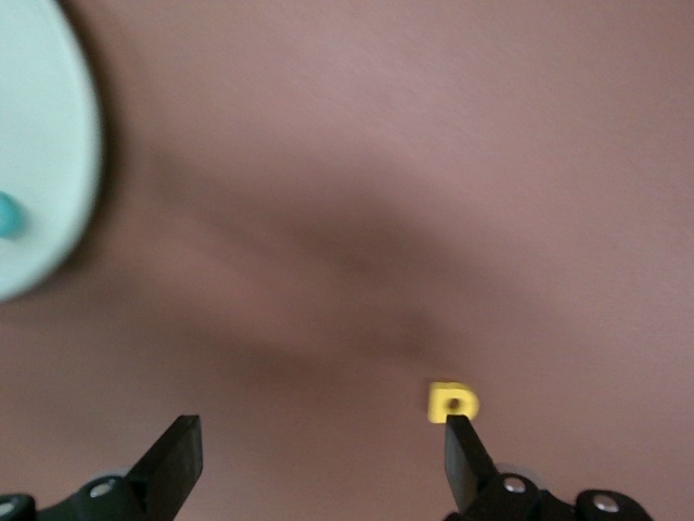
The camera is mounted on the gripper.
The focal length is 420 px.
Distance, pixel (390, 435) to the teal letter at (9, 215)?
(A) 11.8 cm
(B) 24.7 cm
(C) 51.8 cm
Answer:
B
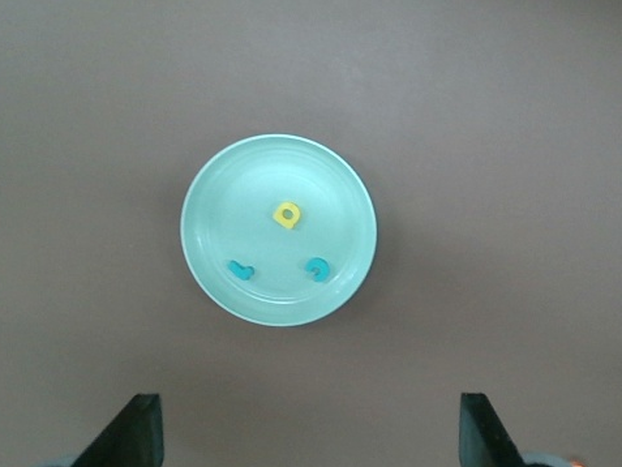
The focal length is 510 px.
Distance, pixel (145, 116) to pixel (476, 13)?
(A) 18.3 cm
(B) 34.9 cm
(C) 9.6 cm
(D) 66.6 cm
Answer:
B
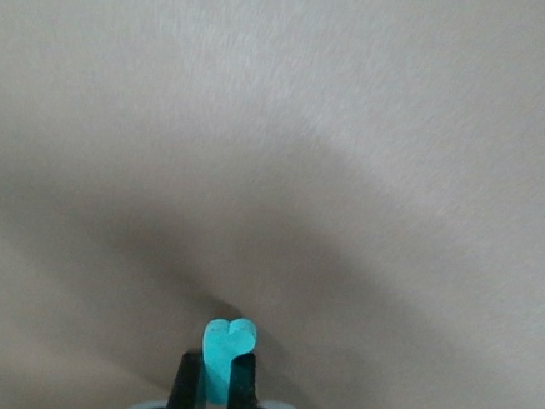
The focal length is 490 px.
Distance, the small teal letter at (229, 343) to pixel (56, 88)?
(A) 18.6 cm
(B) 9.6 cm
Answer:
B
